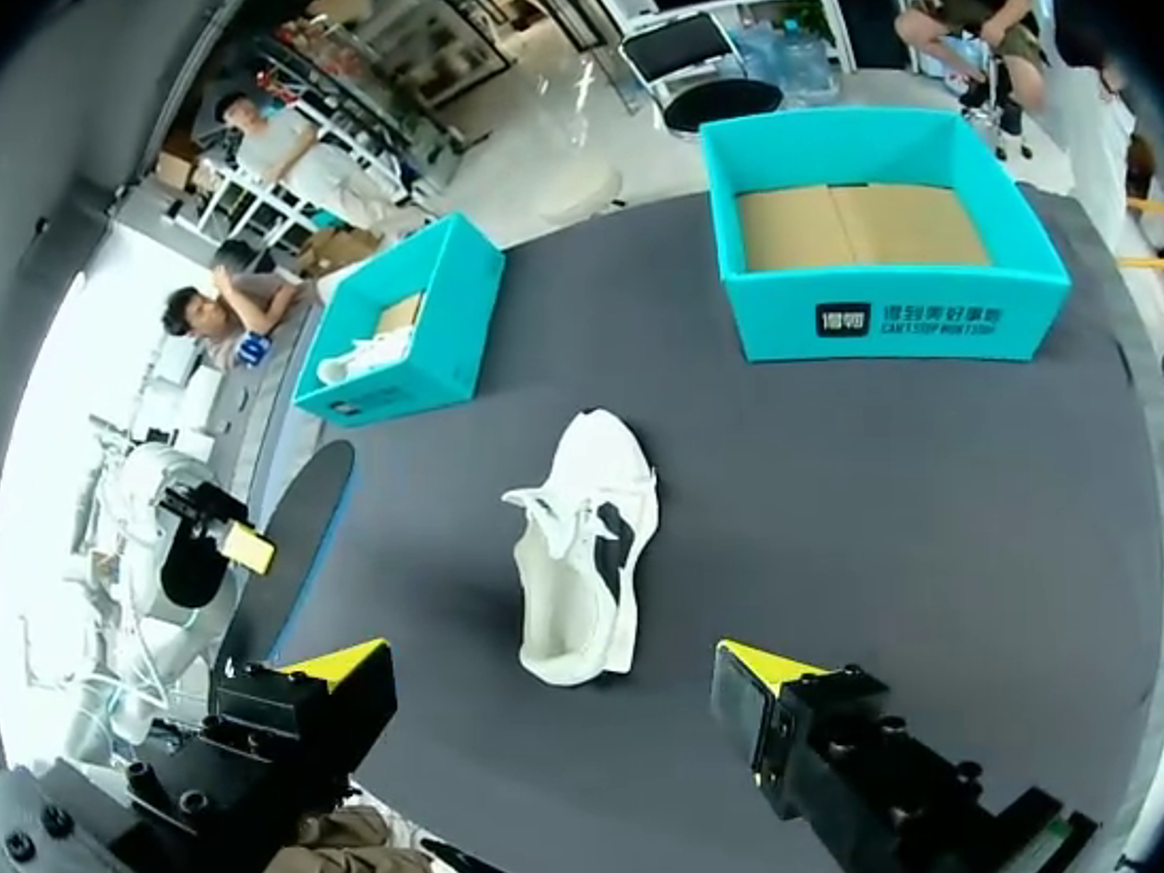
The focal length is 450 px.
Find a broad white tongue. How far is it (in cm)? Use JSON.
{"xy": [544, 506], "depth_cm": 36.7}
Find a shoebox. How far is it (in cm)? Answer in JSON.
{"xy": [874, 230], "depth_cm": 38.9}
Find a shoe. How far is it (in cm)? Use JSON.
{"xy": [595, 510], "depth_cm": 41.8}
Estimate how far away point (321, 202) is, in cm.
188.0
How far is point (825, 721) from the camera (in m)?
0.06
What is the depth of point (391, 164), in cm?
256.4
